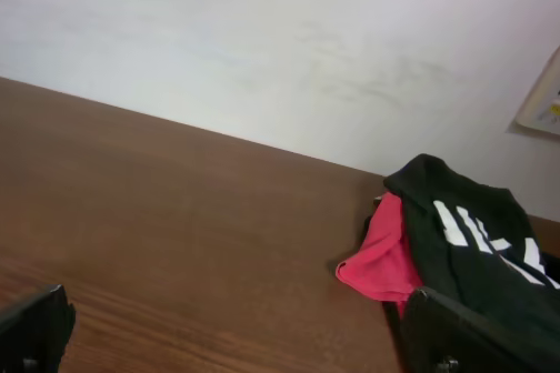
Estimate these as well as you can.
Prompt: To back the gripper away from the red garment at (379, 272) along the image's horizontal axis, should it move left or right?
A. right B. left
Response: B.

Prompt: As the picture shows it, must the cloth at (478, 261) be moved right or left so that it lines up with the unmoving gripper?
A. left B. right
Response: A.

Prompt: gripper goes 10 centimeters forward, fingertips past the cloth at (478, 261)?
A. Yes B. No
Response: B.

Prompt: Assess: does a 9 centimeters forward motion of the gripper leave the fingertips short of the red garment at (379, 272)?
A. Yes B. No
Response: A.

